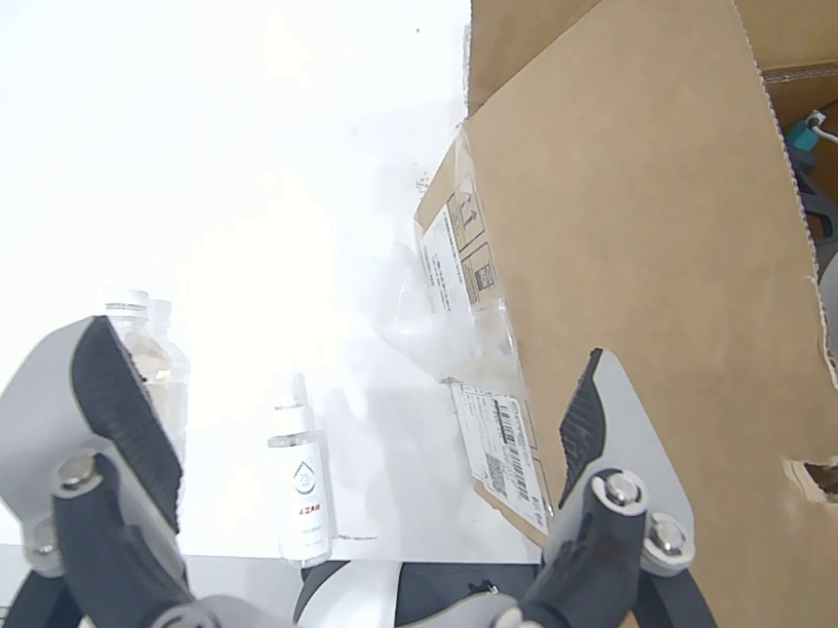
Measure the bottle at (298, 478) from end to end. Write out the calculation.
Actual size: about 13.9 cm
Opposite edges: (284, 375), (310, 565)
Size in pixels = sqrt((310 - 284)^2 + (565 - 375)^2) = 192 px
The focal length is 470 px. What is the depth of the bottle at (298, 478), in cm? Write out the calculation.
Distance = focal length * actual size / size in pixels = 470 * 13.9 / 192 = 34.0 cm
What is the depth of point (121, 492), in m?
0.082
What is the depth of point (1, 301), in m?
0.366
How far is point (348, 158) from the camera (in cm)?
39.3
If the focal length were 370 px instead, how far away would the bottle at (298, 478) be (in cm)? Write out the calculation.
Distance = focal length * actual size / size in pixels = 370 * 13.9 / 192 = 26.8 cm
